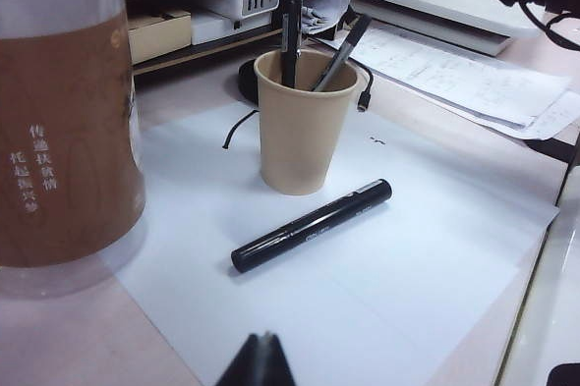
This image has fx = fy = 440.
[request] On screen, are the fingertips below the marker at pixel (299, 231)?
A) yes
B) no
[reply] A
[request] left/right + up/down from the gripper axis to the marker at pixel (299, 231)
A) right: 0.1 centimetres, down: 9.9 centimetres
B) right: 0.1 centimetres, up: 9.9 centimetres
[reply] A
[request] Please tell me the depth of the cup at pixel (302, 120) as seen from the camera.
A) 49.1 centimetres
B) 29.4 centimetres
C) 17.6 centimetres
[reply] B
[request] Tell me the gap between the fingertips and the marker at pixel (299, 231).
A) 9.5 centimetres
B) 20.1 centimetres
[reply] B
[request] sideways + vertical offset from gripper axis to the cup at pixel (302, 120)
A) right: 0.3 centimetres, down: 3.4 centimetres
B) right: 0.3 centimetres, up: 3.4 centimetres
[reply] A
